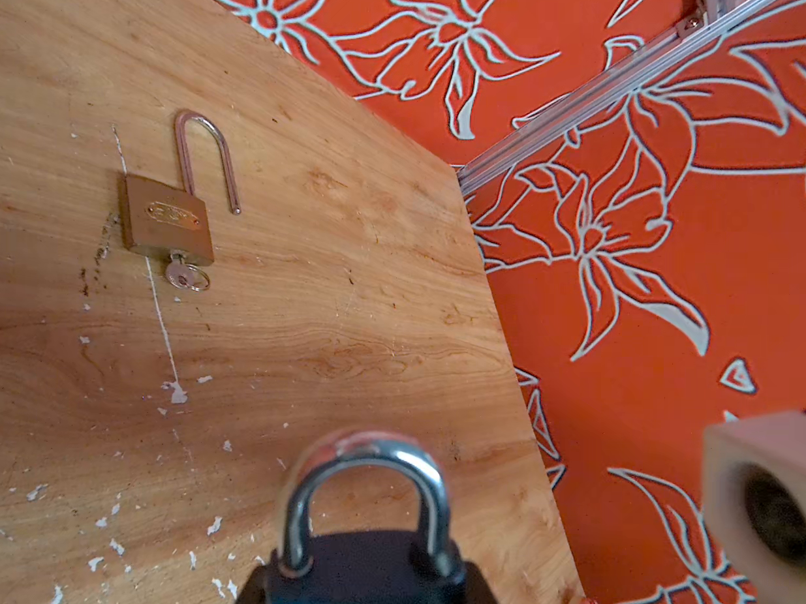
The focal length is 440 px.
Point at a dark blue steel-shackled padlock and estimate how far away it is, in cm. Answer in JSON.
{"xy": [365, 591], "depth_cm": 8.2}
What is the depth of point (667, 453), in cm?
61.8
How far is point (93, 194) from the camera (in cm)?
27.1
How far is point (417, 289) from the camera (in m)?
0.537
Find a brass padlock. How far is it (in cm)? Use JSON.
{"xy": [165, 227], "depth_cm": 28.4}
